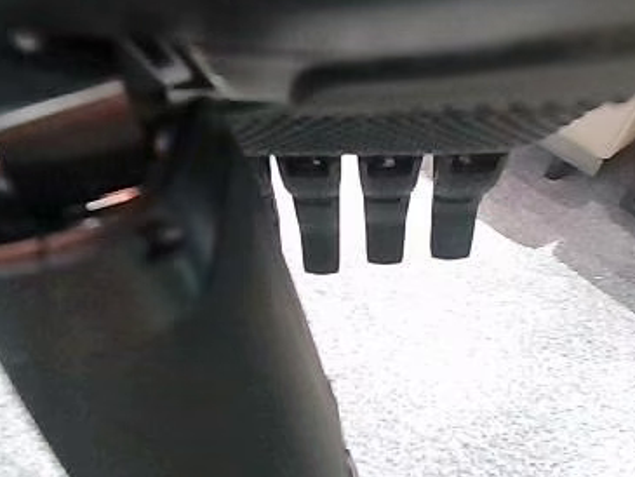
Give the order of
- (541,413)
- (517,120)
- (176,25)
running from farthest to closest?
(541,413) > (517,120) > (176,25)

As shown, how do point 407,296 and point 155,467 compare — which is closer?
point 155,467

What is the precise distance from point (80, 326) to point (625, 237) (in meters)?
0.784

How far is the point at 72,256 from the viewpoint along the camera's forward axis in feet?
0.177

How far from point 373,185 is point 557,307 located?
56.2 centimetres

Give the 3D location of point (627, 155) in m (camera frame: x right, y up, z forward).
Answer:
(0.475, 0.126, 0.808)

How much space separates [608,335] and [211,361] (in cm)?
63.7

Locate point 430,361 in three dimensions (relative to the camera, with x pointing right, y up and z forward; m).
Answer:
(0.121, -0.131, 0.548)

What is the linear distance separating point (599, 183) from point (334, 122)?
0.822 m

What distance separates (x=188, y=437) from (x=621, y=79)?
0.066 meters

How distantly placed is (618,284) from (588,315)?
3.05 inches

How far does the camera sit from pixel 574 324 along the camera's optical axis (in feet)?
1.957

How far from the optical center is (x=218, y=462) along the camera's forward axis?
0.227ft

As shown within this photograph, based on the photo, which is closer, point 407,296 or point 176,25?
point 176,25

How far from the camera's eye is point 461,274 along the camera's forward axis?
2.116 ft

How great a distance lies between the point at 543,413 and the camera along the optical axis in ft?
1.672

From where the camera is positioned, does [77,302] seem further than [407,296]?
No

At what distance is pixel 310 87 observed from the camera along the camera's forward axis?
57 millimetres

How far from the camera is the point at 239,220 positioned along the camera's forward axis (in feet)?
0.214

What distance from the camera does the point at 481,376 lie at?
0.537m

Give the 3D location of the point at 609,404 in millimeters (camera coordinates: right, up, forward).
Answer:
(304, -172, 520)

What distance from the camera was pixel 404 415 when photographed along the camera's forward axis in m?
0.501

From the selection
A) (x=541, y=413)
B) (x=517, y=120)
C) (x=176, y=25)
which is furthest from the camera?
(x=541, y=413)
